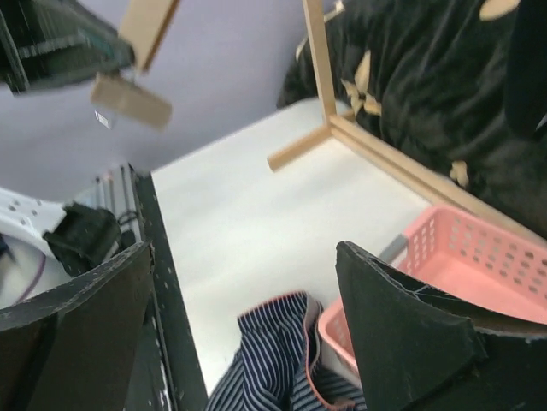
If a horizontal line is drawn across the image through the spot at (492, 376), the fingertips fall above it.
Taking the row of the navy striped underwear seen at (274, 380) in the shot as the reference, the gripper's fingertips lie above it.
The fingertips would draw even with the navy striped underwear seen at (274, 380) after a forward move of 1.5 cm.
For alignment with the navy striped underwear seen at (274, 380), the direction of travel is right.
